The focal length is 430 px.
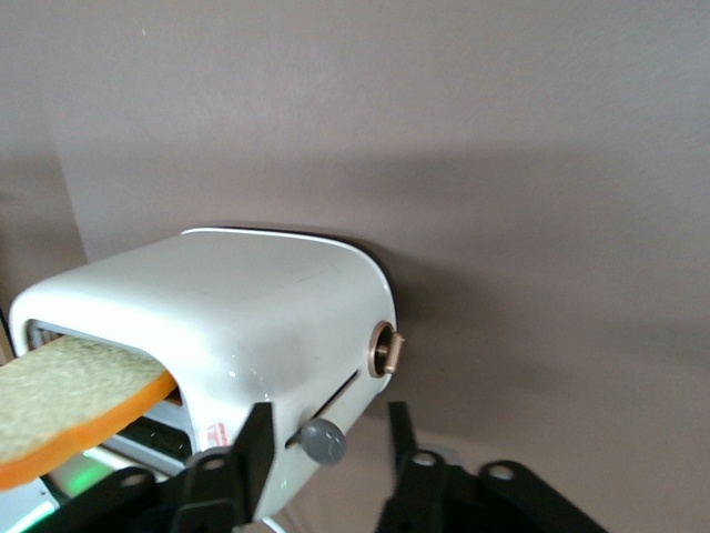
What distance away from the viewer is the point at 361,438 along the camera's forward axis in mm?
390

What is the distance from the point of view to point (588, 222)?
25.6 centimetres

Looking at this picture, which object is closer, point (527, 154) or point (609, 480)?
point (527, 154)

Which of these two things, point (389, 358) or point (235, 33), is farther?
point (235, 33)

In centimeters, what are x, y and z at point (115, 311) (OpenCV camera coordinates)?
(-12.8, 2.3, 22.3)

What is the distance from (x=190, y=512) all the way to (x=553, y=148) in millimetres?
255

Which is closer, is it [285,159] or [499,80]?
[499,80]

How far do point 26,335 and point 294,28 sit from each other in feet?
0.88

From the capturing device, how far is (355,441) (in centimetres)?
39.4

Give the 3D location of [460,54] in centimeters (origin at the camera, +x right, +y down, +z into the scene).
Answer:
(6.2, -13.0, 26.0)

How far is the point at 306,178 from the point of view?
33.4 centimetres

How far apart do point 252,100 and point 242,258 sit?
13.4 cm

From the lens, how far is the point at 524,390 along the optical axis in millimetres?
306

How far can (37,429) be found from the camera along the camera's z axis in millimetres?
193

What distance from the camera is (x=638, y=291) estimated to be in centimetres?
25.5

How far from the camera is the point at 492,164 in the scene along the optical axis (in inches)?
10.65

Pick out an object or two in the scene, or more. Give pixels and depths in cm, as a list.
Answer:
- grey toaster button (323, 440): 20.8 cm
- brass-ringed dial (384, 349): 29.5 cm

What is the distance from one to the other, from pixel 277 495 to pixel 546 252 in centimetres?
21.2
